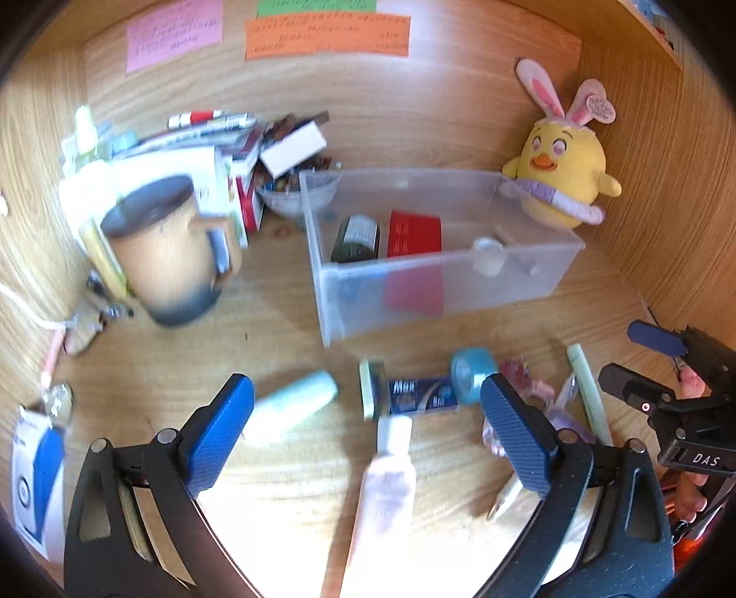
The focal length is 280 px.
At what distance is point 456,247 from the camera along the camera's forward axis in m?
0.32

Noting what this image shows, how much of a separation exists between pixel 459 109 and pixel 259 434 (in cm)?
45.9

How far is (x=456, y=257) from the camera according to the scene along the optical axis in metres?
0.18

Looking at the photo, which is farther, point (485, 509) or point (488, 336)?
point (488, 336)

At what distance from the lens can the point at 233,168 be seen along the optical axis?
0.811 ft

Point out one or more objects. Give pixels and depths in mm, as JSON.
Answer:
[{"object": "brown mug", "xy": [163, 251], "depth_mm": 166}, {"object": "white tape roll", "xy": [490, 252], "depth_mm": 190}, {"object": "mint-coloured tube", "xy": [294, 400], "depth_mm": 173}, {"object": "dark blue packet", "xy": [420, 395], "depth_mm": 185}, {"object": "pale pink tube", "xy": [384, 497], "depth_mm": 134}, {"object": "dark green bottle", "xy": [356, 237], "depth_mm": 241}]

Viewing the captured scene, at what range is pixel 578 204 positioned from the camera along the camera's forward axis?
0.28m

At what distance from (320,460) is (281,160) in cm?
29.5

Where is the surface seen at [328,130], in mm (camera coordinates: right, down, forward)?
(-54, -228, 336)

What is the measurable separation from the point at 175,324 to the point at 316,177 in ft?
0.67

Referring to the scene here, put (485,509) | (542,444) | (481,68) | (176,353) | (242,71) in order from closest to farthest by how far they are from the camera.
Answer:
(542,444)
(485,509)
(176,353)
(242,71)
(481,68)

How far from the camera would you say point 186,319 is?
0.710 ft

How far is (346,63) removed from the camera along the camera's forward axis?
0.887 feet

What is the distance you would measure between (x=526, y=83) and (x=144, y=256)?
528mm

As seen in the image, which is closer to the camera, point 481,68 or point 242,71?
point 242,71

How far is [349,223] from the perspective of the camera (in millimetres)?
257

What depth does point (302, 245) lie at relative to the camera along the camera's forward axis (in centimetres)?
30.9

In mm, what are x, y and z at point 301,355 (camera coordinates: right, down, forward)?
(-52, 45, 213)
